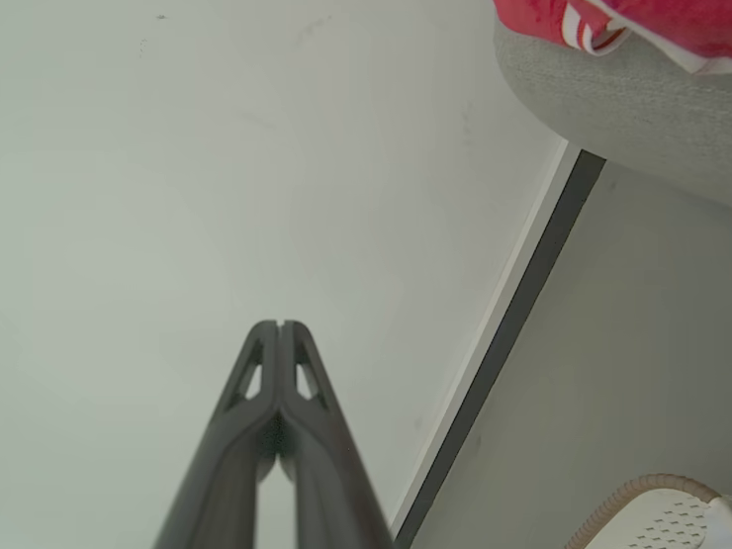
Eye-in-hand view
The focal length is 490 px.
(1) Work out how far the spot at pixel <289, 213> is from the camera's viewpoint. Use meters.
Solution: The spot at pixel <289, 213> sits about 0.637 metres away.
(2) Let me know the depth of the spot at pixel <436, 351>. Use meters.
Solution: It's about 0.781 metres away.
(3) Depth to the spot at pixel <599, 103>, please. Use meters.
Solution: Close to 0.290 metres.
